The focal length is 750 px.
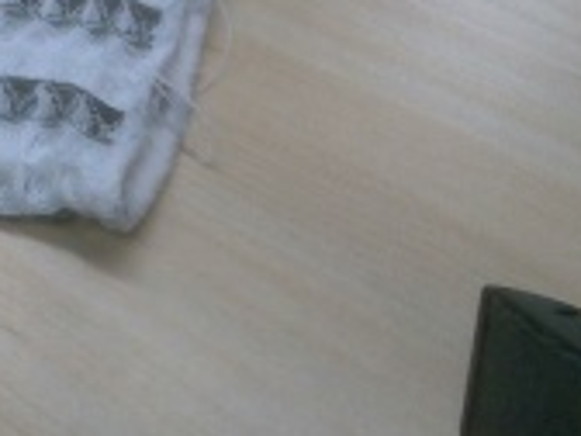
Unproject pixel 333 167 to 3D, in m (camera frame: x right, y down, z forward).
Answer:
(0.009, -0.011, 0.172)

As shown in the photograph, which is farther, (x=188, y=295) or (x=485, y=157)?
(x=485, y=157)

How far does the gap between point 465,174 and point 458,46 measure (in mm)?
40

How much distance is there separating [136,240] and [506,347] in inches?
3.23

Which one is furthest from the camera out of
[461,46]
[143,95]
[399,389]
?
[461,46]

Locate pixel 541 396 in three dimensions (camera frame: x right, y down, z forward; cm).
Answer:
(2.7, 2.0, 8.9)

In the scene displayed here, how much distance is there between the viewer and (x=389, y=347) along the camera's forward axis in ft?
0.486

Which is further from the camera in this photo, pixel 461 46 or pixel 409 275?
pixel 461 46

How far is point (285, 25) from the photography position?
196 mm

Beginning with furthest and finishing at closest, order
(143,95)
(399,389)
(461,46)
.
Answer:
(461,46) > (143,95) > (399,389)

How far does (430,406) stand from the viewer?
142 mm

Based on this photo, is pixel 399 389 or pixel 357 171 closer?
pixel 399 389

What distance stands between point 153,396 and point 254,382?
0.062 ft

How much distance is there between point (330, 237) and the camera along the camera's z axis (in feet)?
0.528

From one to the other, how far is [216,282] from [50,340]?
35 millimetres

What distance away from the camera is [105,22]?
0.583 ft

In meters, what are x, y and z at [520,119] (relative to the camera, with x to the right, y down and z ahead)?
(0.051, -0.022, 0.186)

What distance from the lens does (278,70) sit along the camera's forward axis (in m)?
0.187

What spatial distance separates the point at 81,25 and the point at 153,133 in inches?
1.40

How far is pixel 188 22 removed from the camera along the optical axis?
0.604 ft

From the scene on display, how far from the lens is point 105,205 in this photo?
5.66 inches

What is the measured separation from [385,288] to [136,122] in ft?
0.204

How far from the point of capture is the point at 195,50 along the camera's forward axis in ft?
0.600
